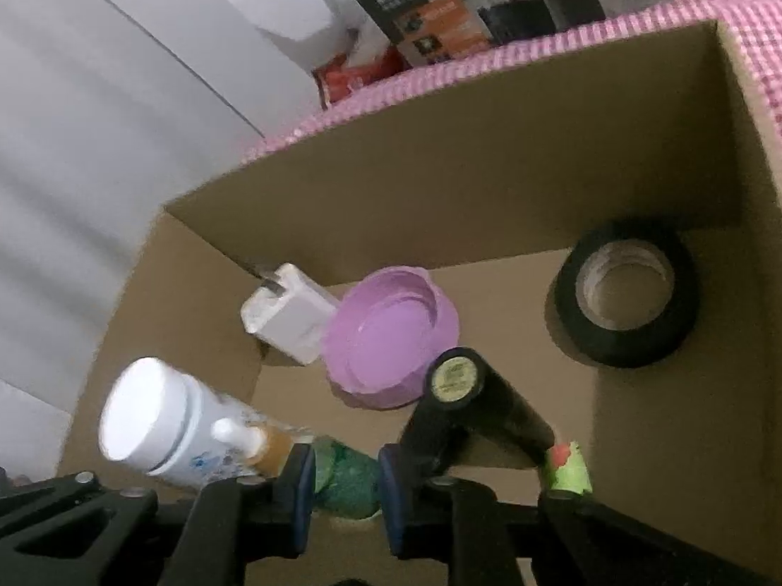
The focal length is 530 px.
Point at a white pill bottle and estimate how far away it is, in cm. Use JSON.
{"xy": [164, 424], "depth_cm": 20.5}
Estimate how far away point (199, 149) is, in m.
1.380
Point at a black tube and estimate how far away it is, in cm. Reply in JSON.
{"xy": [504, 417], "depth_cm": 17.0}
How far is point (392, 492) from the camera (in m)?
0.102
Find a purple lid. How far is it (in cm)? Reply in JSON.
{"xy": [392, 340], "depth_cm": 27.7}
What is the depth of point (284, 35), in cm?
126.4
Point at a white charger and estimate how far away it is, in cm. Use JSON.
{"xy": [284, 319], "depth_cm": 29.2}
